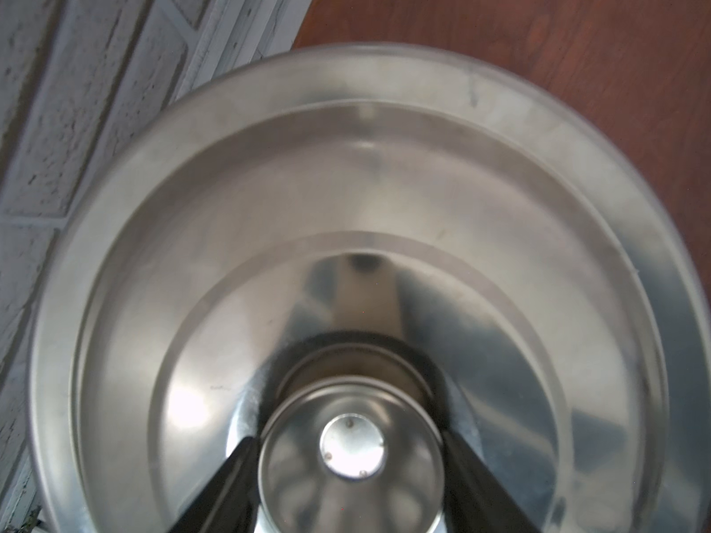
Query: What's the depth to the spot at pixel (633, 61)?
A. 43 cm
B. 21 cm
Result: B. 21 cm
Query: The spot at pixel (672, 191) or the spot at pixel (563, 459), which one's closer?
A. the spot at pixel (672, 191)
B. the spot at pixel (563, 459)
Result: B. the spot at pixel (563, 459)
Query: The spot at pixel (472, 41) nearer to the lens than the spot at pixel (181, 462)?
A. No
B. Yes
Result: A. No
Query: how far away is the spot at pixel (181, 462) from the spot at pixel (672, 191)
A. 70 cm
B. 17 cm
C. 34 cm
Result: C. 34 cm
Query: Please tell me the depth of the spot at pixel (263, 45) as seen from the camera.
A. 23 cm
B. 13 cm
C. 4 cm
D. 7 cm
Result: A. 23 cm
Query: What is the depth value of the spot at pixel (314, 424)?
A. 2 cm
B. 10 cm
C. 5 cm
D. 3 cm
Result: B. 10 cm
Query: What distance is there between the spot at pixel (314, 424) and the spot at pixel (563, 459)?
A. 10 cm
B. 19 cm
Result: A. 10 cm
